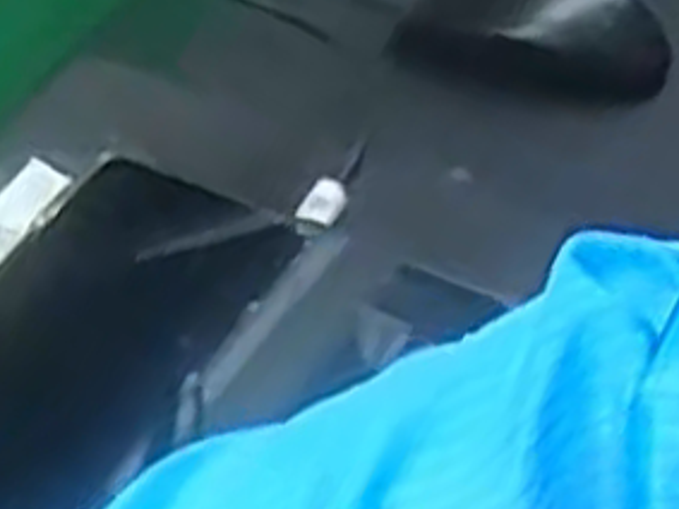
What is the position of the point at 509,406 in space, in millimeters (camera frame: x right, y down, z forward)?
(37, 33, 354)

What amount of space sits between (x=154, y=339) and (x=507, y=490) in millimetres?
248

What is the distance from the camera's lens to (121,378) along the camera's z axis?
0.572 metres

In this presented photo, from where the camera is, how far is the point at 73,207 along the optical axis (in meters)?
0.587

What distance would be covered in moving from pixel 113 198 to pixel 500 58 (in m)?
0.183

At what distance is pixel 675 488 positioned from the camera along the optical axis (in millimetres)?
339

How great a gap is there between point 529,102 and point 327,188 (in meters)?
0.139

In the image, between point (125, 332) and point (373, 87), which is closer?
point (125, 332)

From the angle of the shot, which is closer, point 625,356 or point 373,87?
point 625,356

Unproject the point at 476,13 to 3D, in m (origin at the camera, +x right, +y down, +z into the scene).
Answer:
(0.057, -0.101, 0.682)

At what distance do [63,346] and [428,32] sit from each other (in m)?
0.215

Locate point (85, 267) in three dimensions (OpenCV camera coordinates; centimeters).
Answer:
(-8.8, 0.4, 57.6)

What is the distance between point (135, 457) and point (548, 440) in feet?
0.852

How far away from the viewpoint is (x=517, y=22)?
67.8 centimetres

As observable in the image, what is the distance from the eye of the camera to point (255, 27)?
2.338ft

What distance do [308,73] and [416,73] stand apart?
0.053 metres

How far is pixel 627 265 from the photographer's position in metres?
0.385

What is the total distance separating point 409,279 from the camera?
1.877 feet

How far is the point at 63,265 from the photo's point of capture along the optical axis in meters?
0.574

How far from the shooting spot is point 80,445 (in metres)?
0.575

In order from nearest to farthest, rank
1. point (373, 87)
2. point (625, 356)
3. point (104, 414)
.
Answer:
1. point (625, 356)
2. point (104, 414)
3. point (373, 87)

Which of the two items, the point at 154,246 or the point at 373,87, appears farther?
the point at 373,87

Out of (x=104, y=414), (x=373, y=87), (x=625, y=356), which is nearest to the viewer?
(x=625, y=356)
